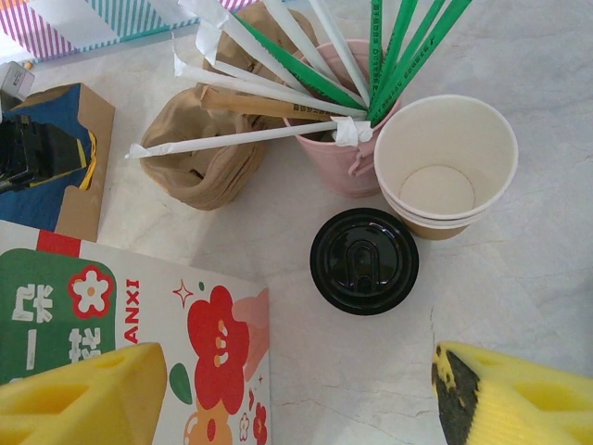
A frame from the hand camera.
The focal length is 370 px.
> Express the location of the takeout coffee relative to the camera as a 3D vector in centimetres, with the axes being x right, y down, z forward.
[6.3, 3.3, 32.2]
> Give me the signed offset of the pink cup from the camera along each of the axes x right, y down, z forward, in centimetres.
[3.8, -4.2, 33.0]
